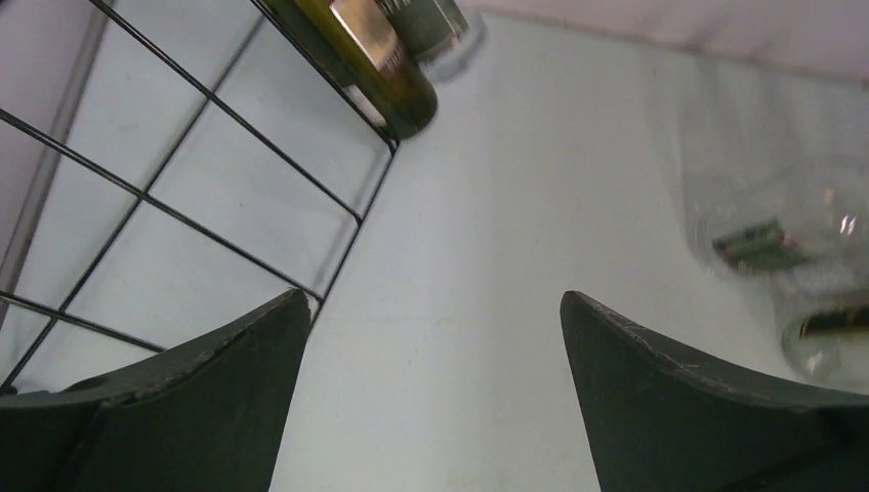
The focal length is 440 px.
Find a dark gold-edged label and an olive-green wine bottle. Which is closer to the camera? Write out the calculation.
Dark gold-edged label: pixel (755, 250), depth ≈ 43.6 cm
Olive-green wine bottle: pixel (339, 30), depth ≈ 34.5 cm
Compare the depths: 34.5 < 43.6
Closer to the camera: olive-green wine bottle
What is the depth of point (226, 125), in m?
0.45
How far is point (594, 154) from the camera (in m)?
0.53
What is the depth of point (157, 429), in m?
0.07
